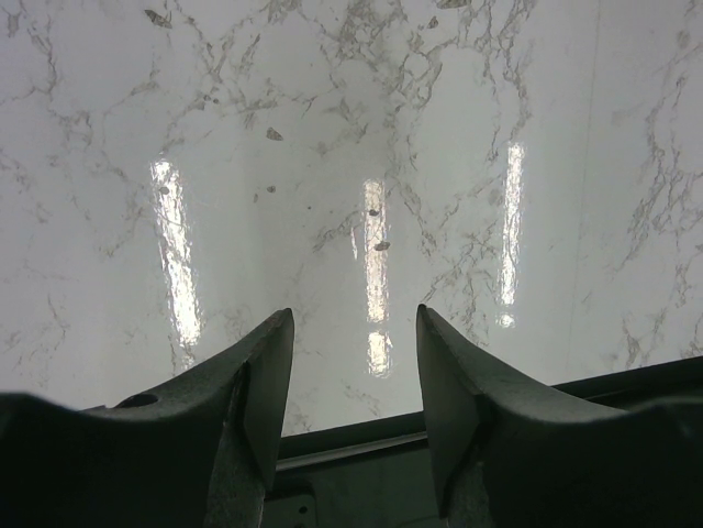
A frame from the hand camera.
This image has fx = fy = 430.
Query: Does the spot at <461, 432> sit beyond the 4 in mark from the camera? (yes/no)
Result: no
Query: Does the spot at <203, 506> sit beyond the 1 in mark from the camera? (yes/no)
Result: yes
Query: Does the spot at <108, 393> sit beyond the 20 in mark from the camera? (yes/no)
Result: no
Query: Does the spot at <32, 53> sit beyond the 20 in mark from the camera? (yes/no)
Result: no
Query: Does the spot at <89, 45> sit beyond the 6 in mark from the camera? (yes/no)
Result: yes
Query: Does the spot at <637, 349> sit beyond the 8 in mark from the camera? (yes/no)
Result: yes
